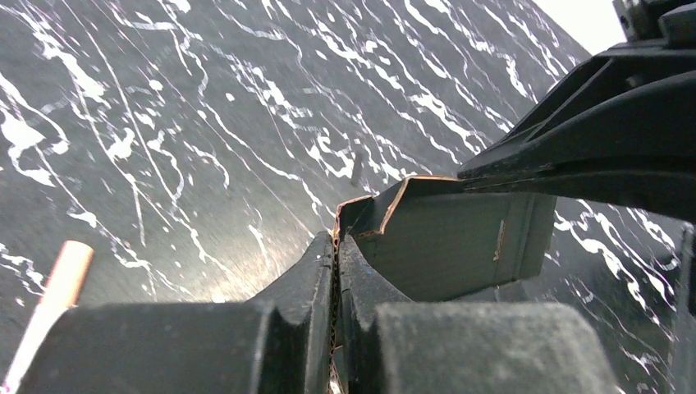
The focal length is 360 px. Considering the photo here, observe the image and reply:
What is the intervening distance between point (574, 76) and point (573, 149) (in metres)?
0.055

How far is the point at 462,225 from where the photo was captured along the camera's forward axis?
0.746 feet

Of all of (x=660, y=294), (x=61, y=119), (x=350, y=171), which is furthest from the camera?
(x=660, y=294)

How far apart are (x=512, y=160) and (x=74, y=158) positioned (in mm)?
229

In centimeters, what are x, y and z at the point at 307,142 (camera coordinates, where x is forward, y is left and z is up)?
(26.7, 2.6, 4.4)

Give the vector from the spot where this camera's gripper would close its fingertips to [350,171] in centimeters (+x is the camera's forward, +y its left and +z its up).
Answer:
(12.1, -0.9, 4.0)

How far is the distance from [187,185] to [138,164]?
0.031 metres

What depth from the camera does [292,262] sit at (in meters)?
0.220

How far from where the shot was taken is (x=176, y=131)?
0.230 metres

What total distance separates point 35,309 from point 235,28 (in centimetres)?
24.0

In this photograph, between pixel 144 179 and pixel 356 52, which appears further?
pixel 356 52

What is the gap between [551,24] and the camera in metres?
0.563

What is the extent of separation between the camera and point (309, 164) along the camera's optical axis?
259mm

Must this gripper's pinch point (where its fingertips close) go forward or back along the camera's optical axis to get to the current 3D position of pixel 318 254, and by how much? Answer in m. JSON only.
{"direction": "back", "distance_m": 0.030}

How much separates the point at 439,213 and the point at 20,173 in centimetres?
23.0

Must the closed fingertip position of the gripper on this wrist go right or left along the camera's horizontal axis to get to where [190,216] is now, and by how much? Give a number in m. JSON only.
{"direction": "left", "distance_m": 0.087}

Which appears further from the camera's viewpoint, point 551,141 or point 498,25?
point 498,25

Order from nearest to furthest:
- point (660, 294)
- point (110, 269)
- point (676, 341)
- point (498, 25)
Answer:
point (110, 269) < point (676, 341) < point (660, 294) < point (498, 25)

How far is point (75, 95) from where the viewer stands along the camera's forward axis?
0.705ft

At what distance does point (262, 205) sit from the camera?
23.0 centimetres

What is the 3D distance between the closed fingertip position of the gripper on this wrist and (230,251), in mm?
88

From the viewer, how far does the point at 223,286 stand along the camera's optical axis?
19.8 cm

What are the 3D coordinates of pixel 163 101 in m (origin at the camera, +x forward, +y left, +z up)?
(0.236, 0.119, 0.066)

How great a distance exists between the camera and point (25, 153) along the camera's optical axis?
0.190 metres

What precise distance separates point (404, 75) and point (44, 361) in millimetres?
359

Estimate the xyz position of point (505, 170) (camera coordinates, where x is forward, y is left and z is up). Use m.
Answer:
(0.156, -0.073, 0.013)
